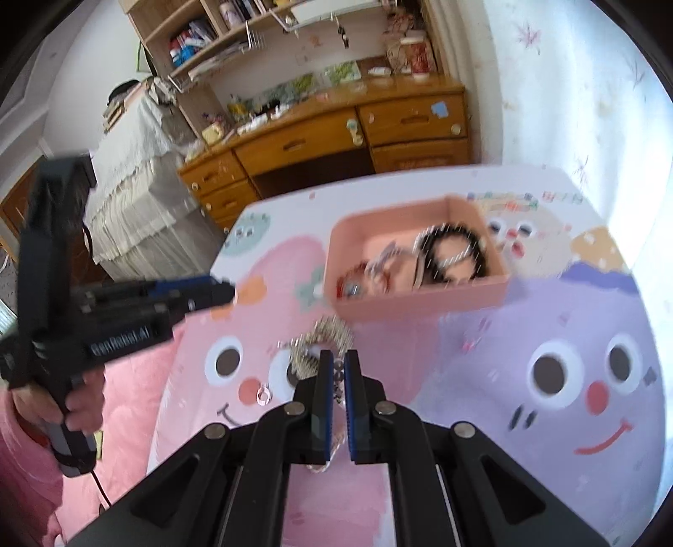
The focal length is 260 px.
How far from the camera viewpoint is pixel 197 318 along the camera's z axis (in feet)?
1.204

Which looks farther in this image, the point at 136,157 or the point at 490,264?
the point at 136,157

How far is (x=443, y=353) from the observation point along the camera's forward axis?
22.1 cm

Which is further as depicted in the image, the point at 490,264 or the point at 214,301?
the point at 490,264

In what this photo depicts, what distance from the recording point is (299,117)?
0.690m

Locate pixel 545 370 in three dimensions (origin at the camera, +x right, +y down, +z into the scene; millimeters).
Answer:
(191, 74, 170)

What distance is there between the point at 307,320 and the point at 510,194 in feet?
1.134

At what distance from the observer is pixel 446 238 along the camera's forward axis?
0.292 meters

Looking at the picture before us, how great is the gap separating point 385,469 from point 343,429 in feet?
0.179

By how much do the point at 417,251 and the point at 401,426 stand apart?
22.6 centimetres

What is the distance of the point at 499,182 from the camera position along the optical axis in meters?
0.324

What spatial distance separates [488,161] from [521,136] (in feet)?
0.786

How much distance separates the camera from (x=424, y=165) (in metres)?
0.770

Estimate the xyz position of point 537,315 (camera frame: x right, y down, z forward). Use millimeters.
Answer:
(202, 26, 202)

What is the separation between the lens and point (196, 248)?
1.179 meters

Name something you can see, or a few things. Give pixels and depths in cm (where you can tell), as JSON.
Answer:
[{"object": "rhinestone comb", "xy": [326, 339], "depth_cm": 26.6}, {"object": "pearl necklace", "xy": [335, 449]}, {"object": "small ring", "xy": [264, 394]}]

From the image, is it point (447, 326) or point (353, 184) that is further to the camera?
point (353, 184)

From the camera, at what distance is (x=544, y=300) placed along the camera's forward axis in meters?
0.206
